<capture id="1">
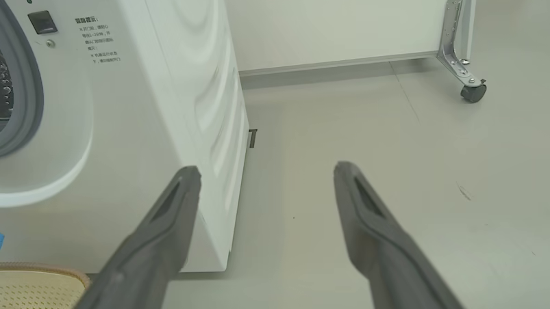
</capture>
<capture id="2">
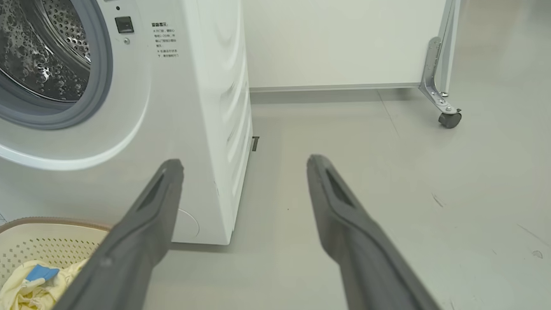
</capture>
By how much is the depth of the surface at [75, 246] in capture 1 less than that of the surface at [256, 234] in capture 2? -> 0.145 m.
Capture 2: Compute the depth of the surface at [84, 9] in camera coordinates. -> About 0.373 m.
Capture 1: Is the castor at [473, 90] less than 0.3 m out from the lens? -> No.
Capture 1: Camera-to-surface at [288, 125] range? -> About 0.912 m.
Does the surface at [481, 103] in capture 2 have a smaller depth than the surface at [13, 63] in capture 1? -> No.
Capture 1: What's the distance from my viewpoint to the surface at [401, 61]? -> About 1.091 m.
